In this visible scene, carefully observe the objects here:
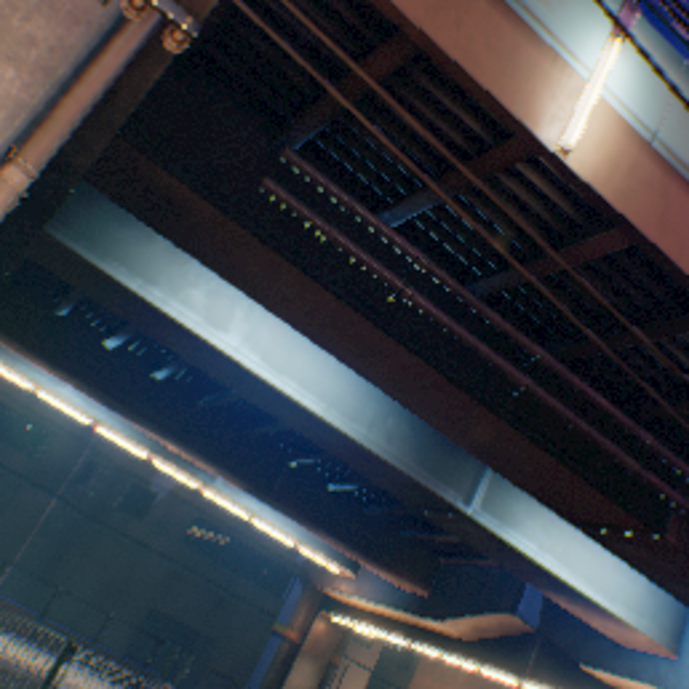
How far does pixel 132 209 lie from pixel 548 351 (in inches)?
259

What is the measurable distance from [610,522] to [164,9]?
12.4 m

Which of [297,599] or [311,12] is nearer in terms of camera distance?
[311,12]

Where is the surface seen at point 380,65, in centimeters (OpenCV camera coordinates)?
(43, -315, 932)

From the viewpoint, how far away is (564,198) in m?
10.5

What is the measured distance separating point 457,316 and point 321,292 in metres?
2.17

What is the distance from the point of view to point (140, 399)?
2711cm

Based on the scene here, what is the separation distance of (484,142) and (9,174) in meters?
5.66

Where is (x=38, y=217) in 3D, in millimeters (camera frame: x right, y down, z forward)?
(-4180, -1810, 12048)

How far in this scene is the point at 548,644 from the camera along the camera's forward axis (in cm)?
2701

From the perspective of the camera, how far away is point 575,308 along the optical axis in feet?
40.3

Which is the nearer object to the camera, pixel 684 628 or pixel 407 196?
pixel 407 196

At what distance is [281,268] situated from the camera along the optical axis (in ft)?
38.7

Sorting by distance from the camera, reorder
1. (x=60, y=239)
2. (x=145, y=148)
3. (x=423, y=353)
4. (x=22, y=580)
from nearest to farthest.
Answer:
(x=145, y=148)
(x=423, y=353)
(x=60, y=239)
(x=22, y=580)

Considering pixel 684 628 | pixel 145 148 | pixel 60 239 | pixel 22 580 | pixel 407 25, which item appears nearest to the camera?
pixel 407 25

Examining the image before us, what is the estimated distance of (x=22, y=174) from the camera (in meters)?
6.41

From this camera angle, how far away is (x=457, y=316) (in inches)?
498

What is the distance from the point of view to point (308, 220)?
1129 centimetres

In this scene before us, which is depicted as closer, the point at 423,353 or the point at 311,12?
the point at 311,12

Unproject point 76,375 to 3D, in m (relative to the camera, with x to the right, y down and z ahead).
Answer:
(-7.90, 0.79, 26.31)

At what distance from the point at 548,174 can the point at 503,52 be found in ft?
5.87

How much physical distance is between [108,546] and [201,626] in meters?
6.77

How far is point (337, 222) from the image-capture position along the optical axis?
38.9 ft
